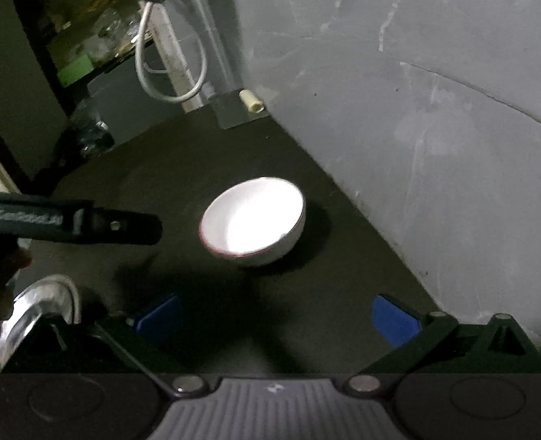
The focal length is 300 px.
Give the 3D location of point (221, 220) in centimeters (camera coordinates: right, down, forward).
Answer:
(-4.1, 0.0, 25.5)

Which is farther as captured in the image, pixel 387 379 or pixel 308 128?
pixel 308 128

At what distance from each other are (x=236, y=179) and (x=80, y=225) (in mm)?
228

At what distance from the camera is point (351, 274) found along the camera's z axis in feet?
0.711

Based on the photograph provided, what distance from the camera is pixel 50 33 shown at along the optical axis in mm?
1258

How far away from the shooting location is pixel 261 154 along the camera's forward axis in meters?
0.376

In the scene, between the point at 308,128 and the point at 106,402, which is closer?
the point at 106,402

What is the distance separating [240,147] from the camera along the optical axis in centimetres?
40.4

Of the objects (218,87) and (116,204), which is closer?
(116,204)

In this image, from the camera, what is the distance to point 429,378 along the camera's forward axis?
5.1 cm

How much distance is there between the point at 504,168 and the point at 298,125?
0.914ft

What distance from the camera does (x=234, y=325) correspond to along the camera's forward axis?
0.213 metres

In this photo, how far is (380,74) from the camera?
141 mm

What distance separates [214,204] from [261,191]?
0.043 meters

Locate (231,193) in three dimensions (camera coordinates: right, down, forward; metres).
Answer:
(-0.035, -0.023, 0.266)

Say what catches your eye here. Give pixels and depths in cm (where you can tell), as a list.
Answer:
- white bowl [254,224]: 24.6 cm
- dark table [175,169]: 41.5 cm
- shiny steel plate [35,317]

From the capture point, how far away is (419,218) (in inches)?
6.68

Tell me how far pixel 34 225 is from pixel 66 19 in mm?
2073
